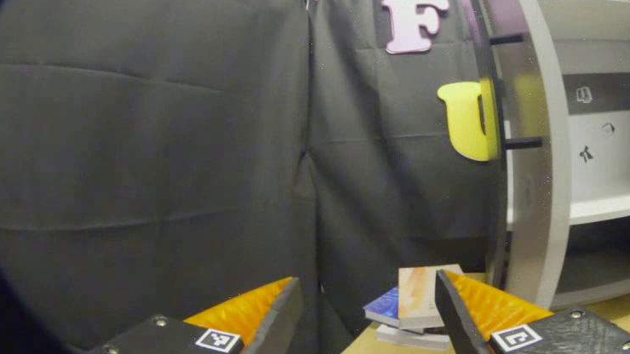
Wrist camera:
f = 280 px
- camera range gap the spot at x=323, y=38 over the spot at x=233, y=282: 212 mm
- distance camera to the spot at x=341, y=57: 948 mm
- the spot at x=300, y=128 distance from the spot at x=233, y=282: 675 mm
